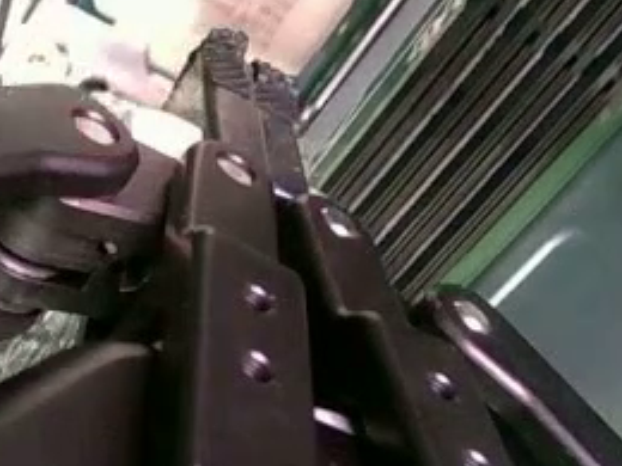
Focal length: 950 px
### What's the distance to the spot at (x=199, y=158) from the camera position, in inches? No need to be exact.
5 in or so.

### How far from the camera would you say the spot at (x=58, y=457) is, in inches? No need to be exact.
It's about 3 in away.

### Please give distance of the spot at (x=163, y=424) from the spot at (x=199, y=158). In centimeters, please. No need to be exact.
Roughly 5 cm.

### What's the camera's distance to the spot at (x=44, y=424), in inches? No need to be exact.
It's 3 in away.

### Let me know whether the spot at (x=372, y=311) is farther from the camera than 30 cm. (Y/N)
N

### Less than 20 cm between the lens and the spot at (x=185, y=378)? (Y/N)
Y

